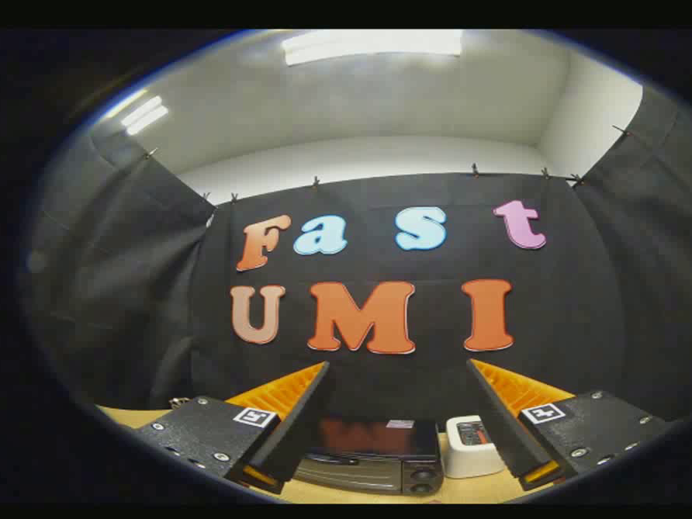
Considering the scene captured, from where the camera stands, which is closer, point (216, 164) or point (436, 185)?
point (436, 185)

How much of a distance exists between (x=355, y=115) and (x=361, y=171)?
2.136 ft

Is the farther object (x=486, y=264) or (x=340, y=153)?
(x=340, y=153)

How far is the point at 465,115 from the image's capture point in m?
1.62

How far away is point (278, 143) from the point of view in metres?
2.05

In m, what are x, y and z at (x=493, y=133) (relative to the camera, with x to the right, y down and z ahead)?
(1.212, -1.336, 1.701)

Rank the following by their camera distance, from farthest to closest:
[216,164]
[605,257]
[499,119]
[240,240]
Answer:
[216,164] > [499,119] > [240,240] > [605,257]

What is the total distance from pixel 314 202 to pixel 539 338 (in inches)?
43.08

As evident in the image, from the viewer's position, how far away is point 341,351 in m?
0.80

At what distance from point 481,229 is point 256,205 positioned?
1.05m

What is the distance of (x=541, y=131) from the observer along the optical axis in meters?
1.50

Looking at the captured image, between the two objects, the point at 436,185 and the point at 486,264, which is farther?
the point at 436,185

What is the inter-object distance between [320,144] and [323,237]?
4.481ft

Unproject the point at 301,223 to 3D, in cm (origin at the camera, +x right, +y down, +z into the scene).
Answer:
(-19.8, -18.1, 108.7)

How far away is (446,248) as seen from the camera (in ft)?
2.79

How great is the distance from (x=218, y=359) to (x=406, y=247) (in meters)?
0.97

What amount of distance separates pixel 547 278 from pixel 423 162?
4.251 feet

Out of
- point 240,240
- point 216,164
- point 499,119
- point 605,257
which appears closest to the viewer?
point 605,257

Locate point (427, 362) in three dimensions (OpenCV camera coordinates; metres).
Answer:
(0.246, 0.373, 0.707)

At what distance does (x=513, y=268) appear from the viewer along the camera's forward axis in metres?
0.75

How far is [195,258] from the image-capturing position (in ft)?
3.81

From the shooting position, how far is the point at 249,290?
3.340ft

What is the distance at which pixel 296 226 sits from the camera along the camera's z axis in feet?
3.57
